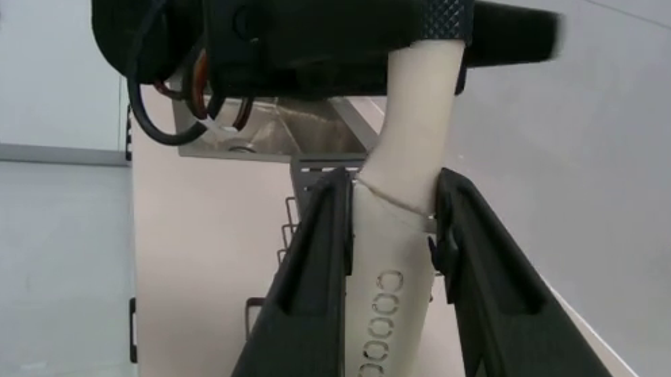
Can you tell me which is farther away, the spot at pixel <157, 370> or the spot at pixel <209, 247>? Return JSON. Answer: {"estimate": "spot at pixel <209, 247>"}
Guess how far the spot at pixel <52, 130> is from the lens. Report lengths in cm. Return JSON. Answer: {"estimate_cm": 178.2}
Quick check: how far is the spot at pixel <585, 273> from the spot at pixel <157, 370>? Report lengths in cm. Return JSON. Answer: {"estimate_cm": 60.6}
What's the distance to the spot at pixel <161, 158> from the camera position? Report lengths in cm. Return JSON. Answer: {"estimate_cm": 67.5}
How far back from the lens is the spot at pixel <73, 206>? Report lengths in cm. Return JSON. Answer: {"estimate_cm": 170.0}
